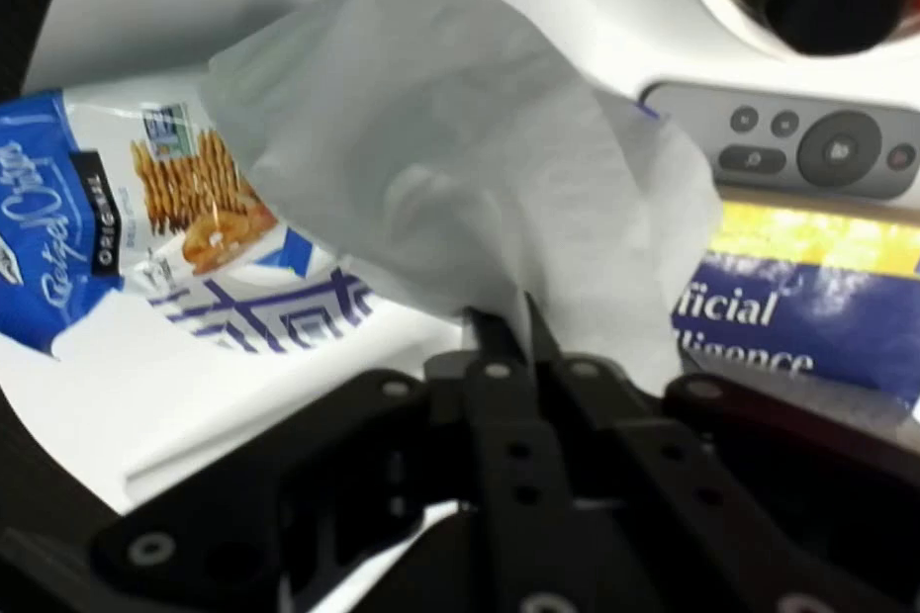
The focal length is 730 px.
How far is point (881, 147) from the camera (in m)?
0.35
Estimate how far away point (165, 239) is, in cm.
31.9
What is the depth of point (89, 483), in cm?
46.4
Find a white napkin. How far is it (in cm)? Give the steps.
Position in the image: (426, 139)
Endpoints: (386, 296), (563, 56)
Size in the image = sqrt((563 - 386)**2 + (296 - 56)**2) = 298 px
Actual size ~ 7.1 cm
Distance from the camera = focal length * actual size / size in the image = 730 * 7.1 / 298 = 17.4 cm
